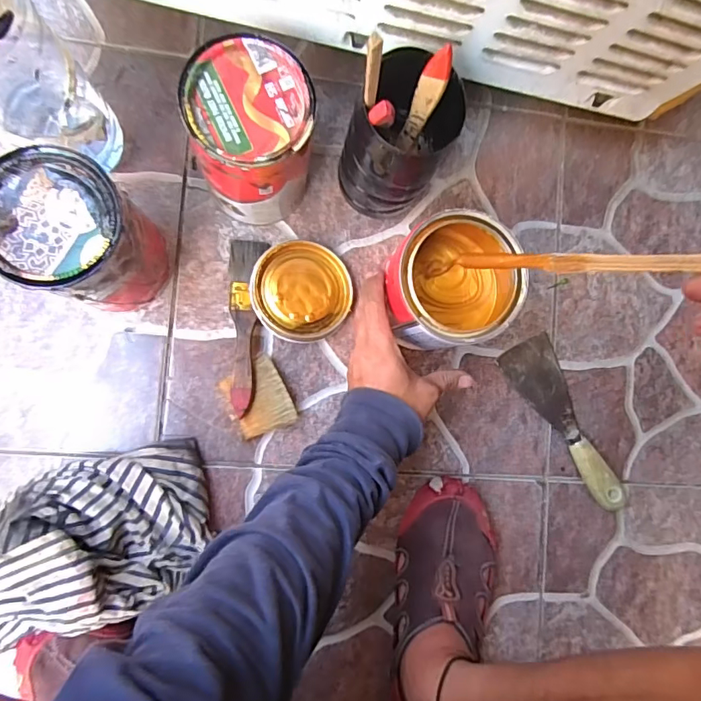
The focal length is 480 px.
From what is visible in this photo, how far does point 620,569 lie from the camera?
527 millimetres

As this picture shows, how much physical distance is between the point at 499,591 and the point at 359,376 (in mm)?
291

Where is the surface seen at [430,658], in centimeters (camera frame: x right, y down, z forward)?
(7.0, 26.7, 41.7)

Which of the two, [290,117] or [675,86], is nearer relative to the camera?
[290,117]

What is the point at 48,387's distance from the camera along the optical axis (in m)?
0.461

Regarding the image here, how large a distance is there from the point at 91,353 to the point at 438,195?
38.7cm

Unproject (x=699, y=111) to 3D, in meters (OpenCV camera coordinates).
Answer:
(0.412, -0.281, 0.567)

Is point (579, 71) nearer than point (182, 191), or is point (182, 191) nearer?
point (579, 71)

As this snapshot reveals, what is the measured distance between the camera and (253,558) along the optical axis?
267 millimetres

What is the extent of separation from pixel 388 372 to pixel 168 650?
0.234 meters

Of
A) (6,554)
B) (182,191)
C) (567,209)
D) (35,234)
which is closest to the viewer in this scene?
(35,234)

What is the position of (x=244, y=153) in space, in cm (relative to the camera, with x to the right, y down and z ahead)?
(-7.9, -14.7, 35.9)

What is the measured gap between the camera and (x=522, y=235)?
1.723 feet

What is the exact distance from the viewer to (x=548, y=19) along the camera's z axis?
36.3 cm

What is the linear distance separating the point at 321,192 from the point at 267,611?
1.278 ft

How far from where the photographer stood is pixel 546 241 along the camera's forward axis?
529 mm

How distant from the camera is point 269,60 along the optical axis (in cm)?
36.7

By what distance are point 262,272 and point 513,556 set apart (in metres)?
0.393

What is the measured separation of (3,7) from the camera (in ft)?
0.926

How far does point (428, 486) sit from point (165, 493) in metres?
0.246

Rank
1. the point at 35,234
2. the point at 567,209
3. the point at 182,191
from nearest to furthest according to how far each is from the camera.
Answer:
1. the point at 35,234
2. the point at 182,191
3. the point at 567,209

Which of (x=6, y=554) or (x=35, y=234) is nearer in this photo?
(x=35, y=234)

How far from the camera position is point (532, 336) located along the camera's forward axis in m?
0.520
